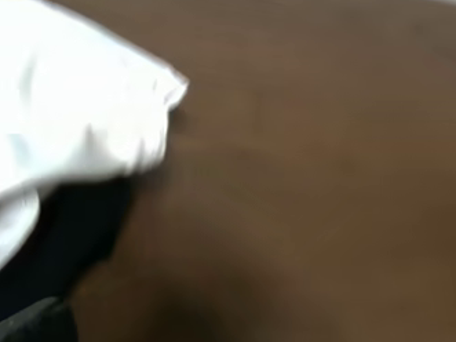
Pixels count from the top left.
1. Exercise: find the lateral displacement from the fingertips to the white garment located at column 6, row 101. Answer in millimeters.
About 129 mm to the left.
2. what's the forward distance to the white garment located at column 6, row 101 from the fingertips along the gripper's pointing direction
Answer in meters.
Approx. 0.124 m.
